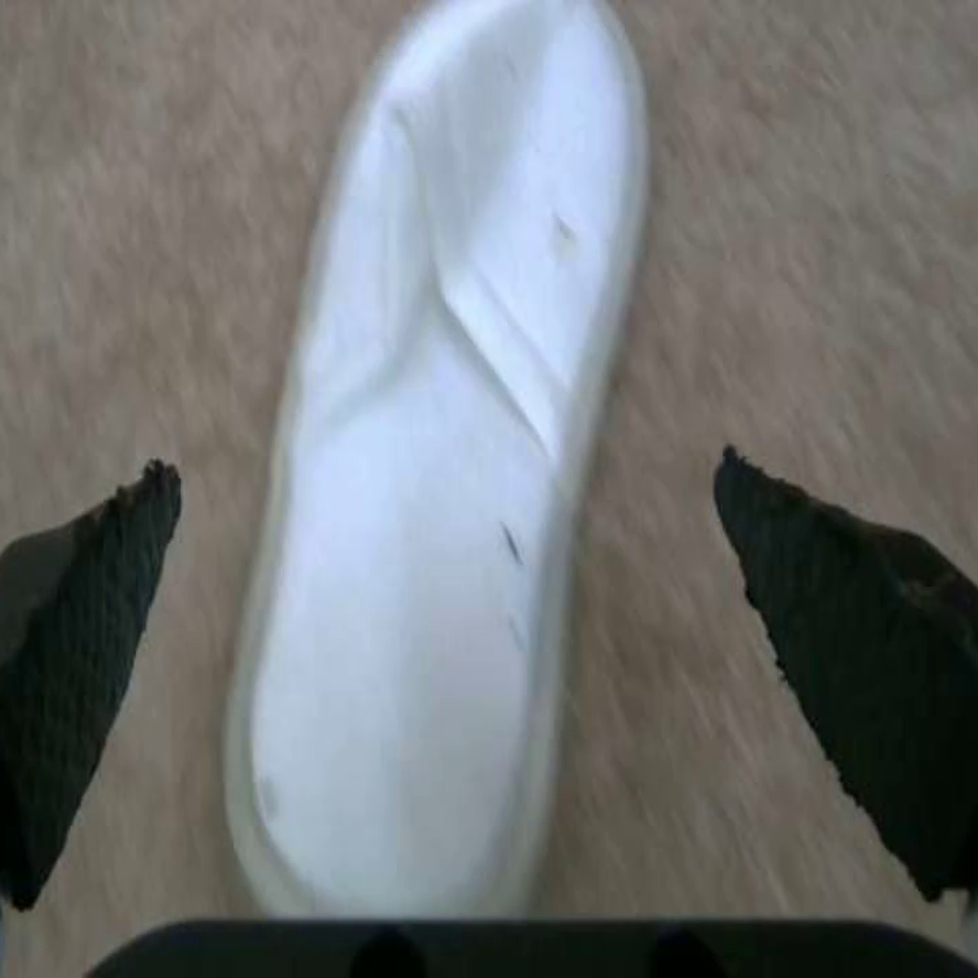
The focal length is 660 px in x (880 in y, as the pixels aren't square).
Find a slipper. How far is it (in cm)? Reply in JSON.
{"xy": [394, 731], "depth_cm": 16.5}
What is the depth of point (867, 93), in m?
0.258
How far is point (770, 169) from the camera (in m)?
0.248
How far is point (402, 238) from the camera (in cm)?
21.3
